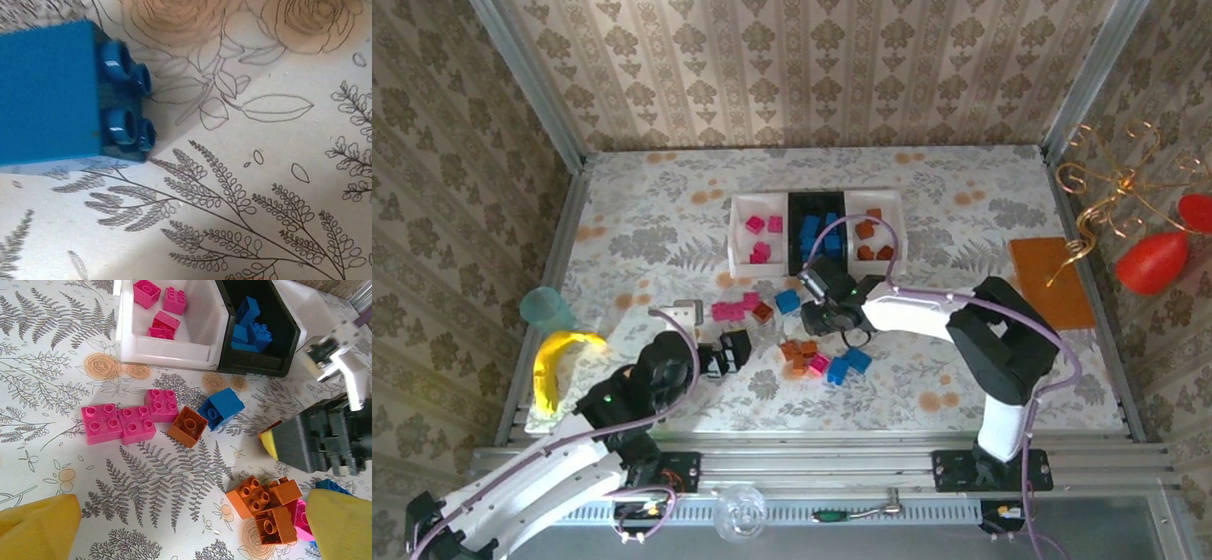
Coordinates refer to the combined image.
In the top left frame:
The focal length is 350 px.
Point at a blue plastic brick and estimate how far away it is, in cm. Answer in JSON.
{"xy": [22, 93], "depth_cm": 8.1}
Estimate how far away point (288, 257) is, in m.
0.103
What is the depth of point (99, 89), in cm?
8.0
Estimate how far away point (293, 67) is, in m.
0.103
